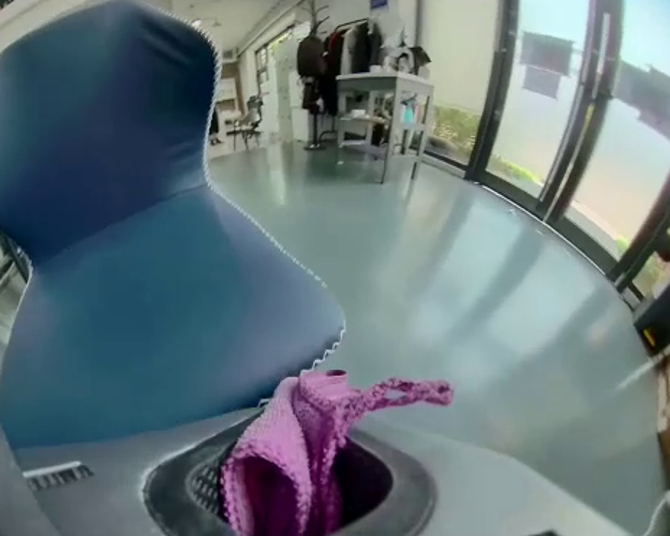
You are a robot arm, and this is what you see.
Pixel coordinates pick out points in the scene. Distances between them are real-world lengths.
Q1. how far is it the spot at (x=277, y=194) to the spot at (x=223, y=176)
A1. Roughly 2.9ft in a straight line.

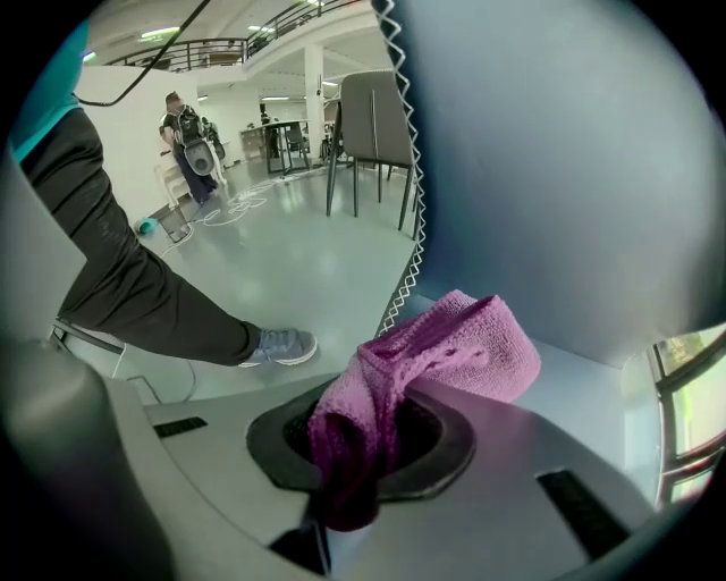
Q2. how far is it the spot at (x=246, y=275) to the spot at (x=220, y=218)
A2. Roughly 3.4ft in a straight line.

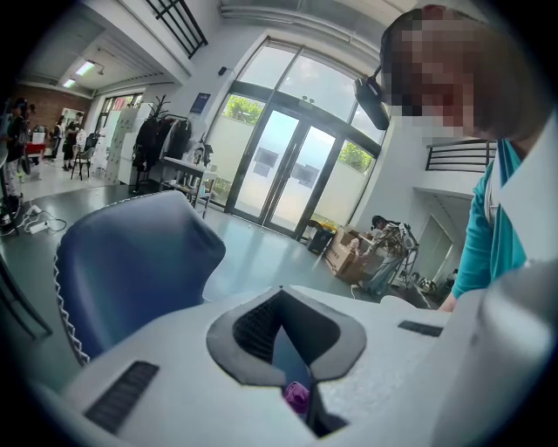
Q3. how far is it the spot at (x=332, y=267) to the spot at (x=376, y=252)
A3. Roughly 3.8ft in a straight line.

